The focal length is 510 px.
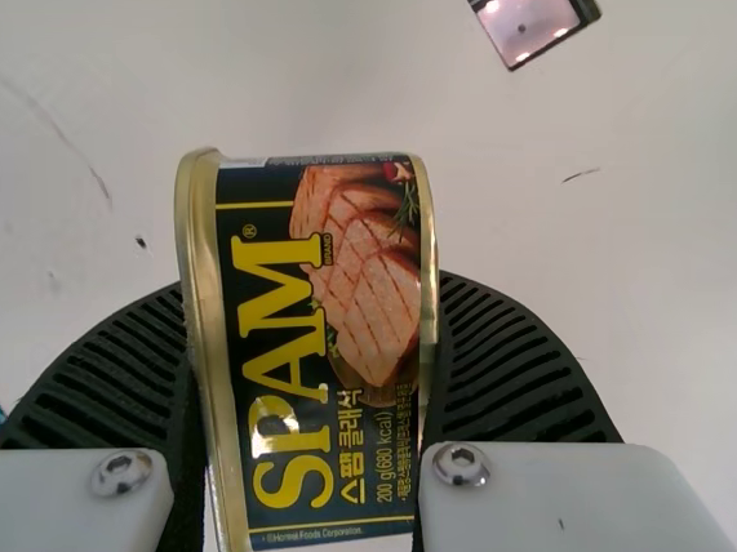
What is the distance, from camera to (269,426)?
0.10 metres

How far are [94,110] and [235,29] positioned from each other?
0.09 m

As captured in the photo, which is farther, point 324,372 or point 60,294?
point 60,294

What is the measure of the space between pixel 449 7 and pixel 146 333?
0.26 metres

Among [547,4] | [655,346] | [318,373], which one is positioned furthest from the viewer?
[655,346]

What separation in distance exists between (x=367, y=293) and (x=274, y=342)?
2.0 cm

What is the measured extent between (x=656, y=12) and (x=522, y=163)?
112 mm

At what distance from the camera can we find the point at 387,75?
281 mm

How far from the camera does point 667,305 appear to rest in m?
0.30

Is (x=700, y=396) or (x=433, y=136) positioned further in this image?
(x=700, y=396)

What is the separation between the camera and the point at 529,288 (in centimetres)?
29.7

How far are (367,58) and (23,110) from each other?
0.646 ft

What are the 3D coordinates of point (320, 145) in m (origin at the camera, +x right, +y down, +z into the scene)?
(-0.027, -0.074, 0.284)

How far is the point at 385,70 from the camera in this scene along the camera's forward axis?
11.05 inches

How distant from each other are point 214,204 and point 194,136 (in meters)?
0.21

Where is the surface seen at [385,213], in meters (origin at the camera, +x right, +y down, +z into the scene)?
(0.003, -0.012, 0.097)

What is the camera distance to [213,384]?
0.313 feet

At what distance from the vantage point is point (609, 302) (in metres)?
0.30

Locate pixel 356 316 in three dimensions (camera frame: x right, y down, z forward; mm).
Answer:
(-2, 8, 97)

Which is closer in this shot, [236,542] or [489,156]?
[236,542]

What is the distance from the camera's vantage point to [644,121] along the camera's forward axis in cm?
28.9

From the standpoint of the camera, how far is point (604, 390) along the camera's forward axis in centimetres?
30.6

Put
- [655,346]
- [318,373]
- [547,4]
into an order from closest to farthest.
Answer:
1. [318,373]
2. [547,4]
3. [655,346]
